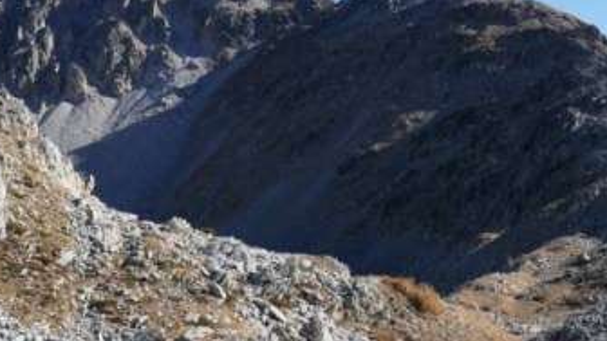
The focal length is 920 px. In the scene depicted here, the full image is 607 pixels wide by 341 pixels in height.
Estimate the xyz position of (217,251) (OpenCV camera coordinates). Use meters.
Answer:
(-3.11, 3.01, 34.68)

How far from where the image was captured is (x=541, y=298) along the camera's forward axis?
49.7 m

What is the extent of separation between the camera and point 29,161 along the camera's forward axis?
37.9 meters

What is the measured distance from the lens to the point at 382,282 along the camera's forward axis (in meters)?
35.5

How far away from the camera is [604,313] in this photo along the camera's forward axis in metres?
32.3

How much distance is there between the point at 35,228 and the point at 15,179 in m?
3.22

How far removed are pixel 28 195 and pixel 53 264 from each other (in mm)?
4757

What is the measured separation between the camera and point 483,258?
2921 inches

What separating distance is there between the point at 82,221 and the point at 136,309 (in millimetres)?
6420

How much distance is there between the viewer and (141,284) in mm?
30593

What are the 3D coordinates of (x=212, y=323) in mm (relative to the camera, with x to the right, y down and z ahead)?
(-2721, 4684, 28663)

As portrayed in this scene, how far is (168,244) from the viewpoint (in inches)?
1329

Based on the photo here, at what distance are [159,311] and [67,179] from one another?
1491 centimetres

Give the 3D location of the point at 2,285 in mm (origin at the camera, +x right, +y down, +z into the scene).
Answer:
(-8951, 3461, 28911)

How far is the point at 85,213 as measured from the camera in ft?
114

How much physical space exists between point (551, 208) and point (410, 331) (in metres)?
46.8

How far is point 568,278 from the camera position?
5423 cm

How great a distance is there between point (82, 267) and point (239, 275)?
17.1 ft
